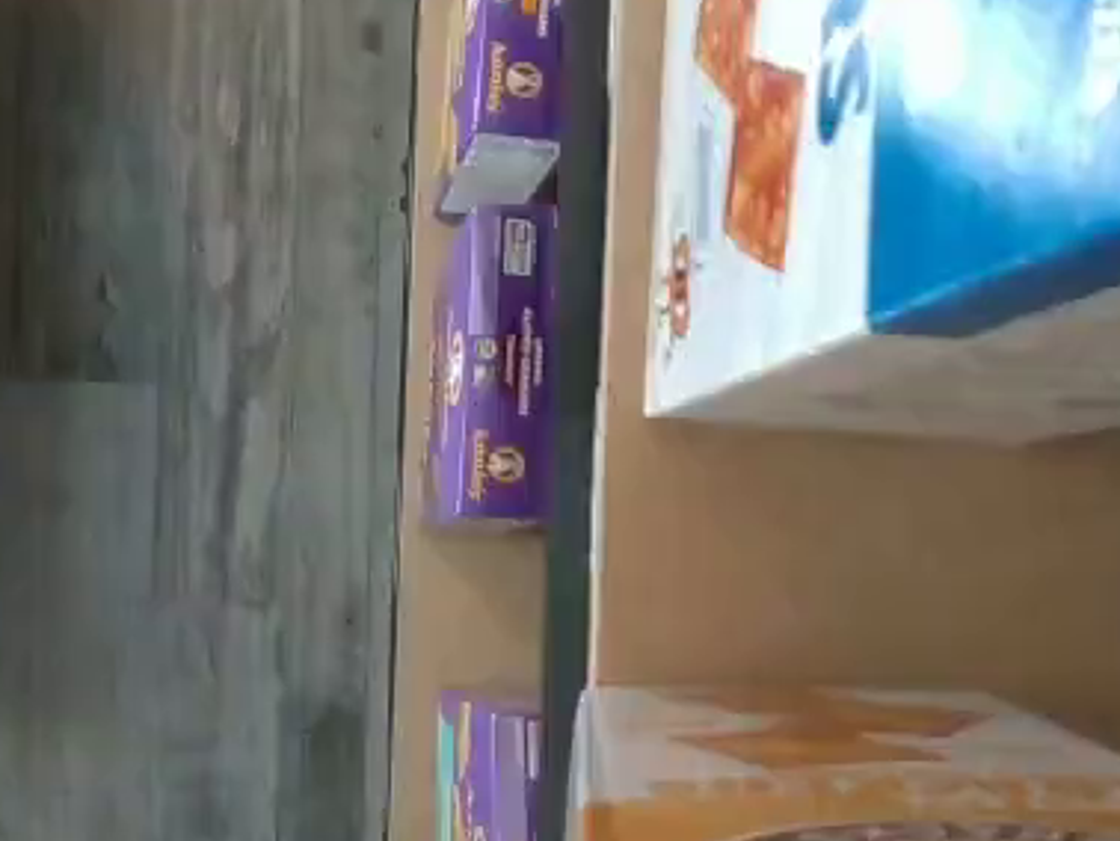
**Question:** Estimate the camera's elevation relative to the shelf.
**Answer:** 32.9 cm

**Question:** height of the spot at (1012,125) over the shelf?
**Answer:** 17.3 cm

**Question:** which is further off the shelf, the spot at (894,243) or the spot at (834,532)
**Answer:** The spot at (894,243)

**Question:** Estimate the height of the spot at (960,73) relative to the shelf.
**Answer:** 15.9 cm

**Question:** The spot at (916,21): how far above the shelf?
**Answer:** 14.6 cm

